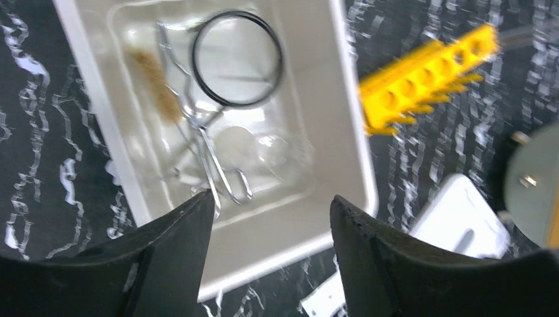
To extend this photo's scene beyond the gripper, continuing away from the tan stick @ column 155, row 82, should I add canvas on the right or left edge?
right
Where should a highlight box go to cover the tan stick @ column 155, row 82, left or right?
left
